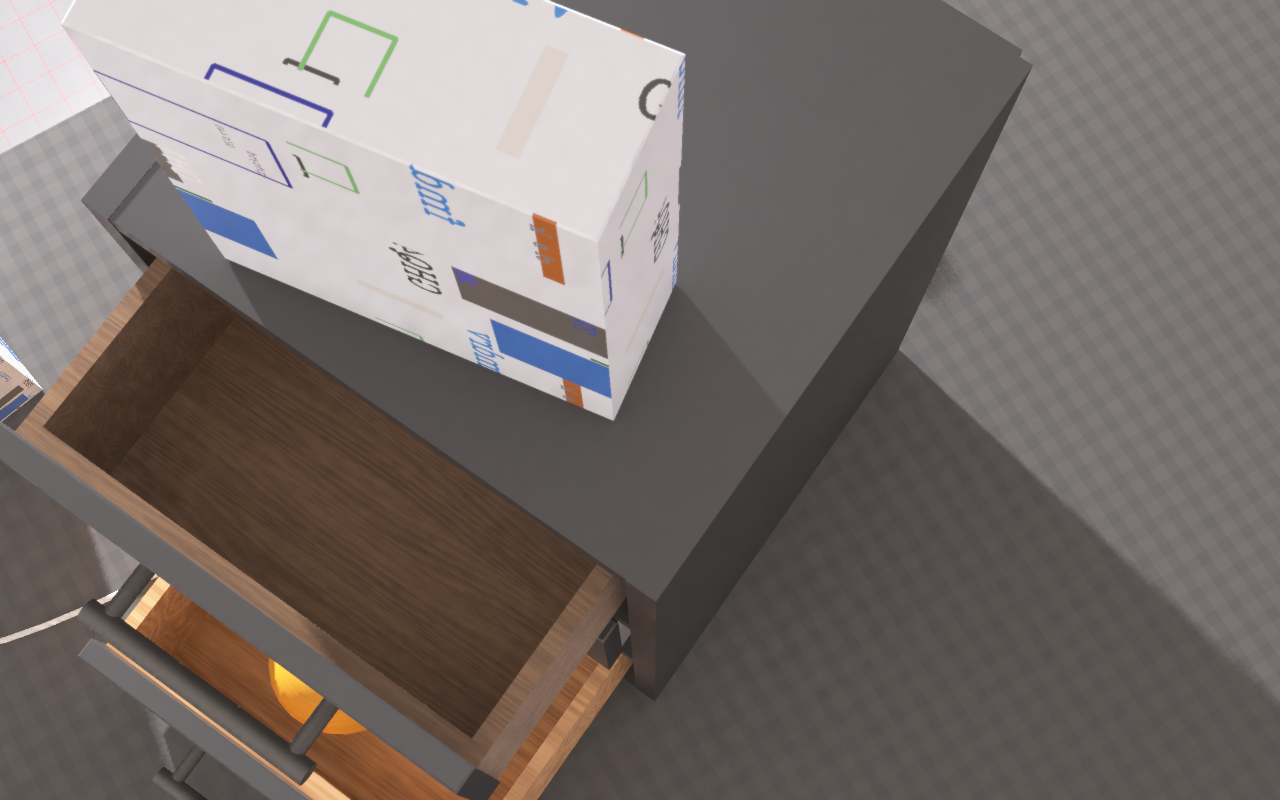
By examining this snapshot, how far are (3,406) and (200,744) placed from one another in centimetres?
29.3

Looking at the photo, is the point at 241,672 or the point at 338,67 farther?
the point at 241,672

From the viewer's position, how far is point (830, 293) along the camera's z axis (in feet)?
2.264

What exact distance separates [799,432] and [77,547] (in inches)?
20.43

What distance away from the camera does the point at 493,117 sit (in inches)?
19.41

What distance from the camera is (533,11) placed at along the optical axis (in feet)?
1.645

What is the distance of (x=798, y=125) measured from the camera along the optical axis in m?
0.709

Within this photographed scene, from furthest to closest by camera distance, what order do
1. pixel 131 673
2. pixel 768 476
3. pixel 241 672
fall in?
1. pixel 241 672
2. pixel 131 673
3. pixel 768 476

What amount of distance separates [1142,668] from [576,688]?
13.45 inches

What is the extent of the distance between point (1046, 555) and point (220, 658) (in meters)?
0.505

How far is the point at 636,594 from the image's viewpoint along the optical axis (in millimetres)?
677

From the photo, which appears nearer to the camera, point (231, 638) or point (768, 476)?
point (768, 476)

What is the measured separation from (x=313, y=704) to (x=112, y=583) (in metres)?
0.185

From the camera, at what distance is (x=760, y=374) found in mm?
682

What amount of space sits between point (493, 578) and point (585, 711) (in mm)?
194

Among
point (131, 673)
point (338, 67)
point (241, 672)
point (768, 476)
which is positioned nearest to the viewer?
point (338, 67)

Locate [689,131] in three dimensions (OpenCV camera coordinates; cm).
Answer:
(2.0, -10.8, 70.9)

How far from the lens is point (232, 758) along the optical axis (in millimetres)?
923

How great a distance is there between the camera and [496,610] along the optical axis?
2.591ft

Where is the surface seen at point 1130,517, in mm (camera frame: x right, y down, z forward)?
(303, 73, 1085)

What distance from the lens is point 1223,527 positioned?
1.083 m

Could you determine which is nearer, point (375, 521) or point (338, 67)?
point (338, 67)

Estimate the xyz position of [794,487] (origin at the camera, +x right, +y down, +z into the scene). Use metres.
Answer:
(0.089, 0.050, 1.008)
